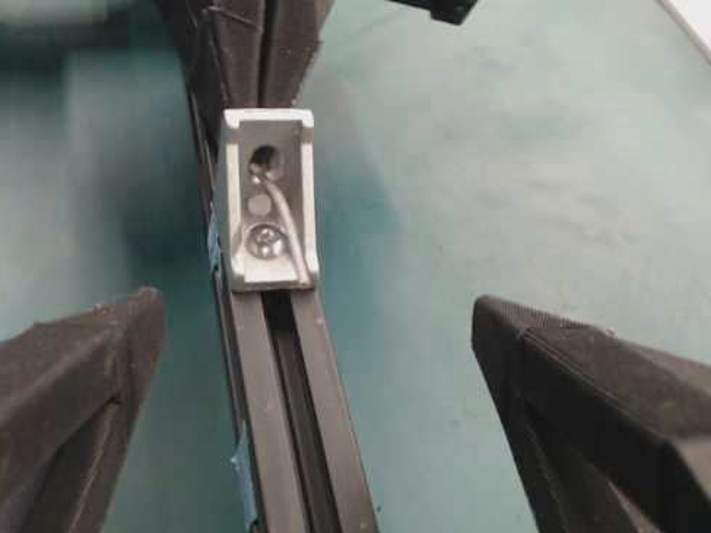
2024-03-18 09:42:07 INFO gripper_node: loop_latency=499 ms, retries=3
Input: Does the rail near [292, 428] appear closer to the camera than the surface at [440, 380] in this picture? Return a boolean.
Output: true
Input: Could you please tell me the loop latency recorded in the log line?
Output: The recorded loop latency is 499 ms.
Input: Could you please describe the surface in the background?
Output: It is a smooth, pale blue-green surface with some darker, shadowy areas.
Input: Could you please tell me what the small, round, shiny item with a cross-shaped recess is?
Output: A screw
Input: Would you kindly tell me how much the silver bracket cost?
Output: I'm sorry, but the photo can't tell me what the bracket cost.
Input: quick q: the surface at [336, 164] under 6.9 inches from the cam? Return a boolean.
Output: false
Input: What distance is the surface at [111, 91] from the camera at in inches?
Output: 11.6
